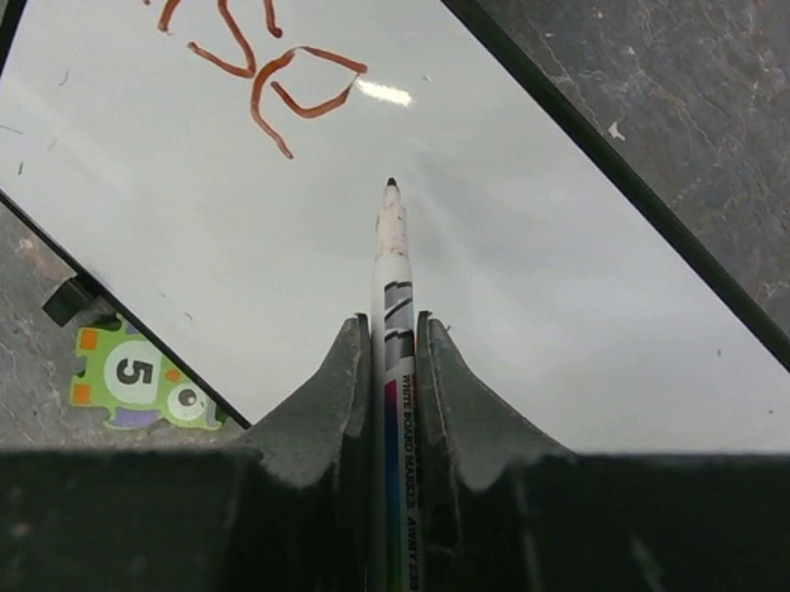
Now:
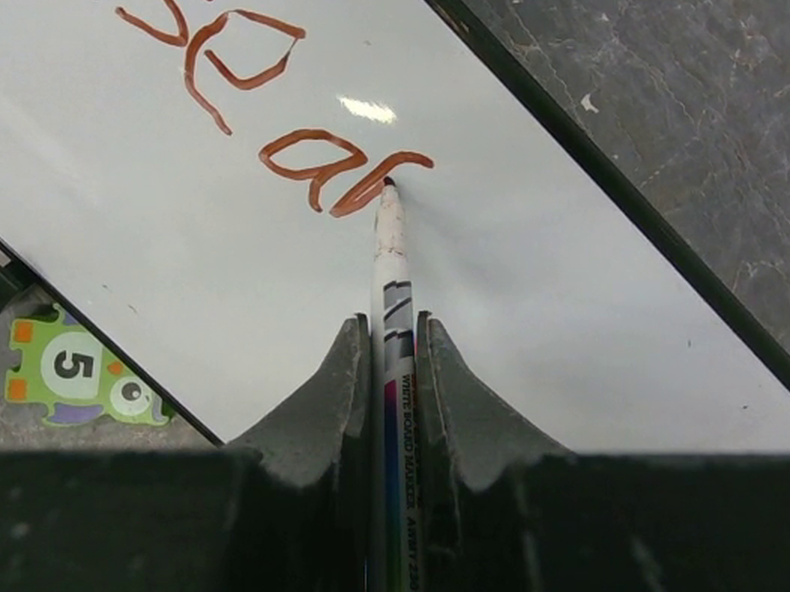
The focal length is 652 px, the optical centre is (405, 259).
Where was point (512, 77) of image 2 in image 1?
[570, 114]
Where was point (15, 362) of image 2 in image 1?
[79, 368]
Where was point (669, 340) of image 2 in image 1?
[706, 352]
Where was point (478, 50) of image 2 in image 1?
[540, 90]
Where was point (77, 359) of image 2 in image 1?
[138, 367]
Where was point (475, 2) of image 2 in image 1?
[510, 35]
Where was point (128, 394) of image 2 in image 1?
[184, 400]
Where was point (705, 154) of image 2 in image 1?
[725, 179]
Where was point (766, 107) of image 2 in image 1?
[783, 136]
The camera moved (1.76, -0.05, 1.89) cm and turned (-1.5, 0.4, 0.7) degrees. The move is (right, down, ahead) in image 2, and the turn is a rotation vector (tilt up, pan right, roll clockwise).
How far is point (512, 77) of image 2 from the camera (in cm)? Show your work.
Same point in image 1: (570, 114)
Lens distortion: small
Corrected for the turn = (570, 114) rotated by (1.5, -0.4, -0.7) degrees = (564, 94)
Parallax in x = 564 - 512 = 52 px
Pixels from centre = 564 - 405 = 159 px
Depth = (focal length * move right - pixels from centre * move ahead) / parallax = (652 * 1.76 - 159 * 1.89) / 52 = (1147.52 - 300.51) / 52 = 847.01 / 52 = 16.3 cm
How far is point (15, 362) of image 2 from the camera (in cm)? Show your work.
Same point in image 1: (79, 368)
Lens distortion: small
Corrected for the turn = (79, 368) rotated by (1.5, -0.4, -0.7) degrees = (76, 355)
Parallax in x = 76 - 15 = 61 px
Pixels from centre = 76 - 405 = -329 px
Depth = (focal length * move right - pixels from centre * move ahead) / parallax = (652 * 1.76 - (-329) * 1.89) / 61 = (1147.52 - (-621.81)) / 61 = 1769.33 / 61 = 29.0 cm
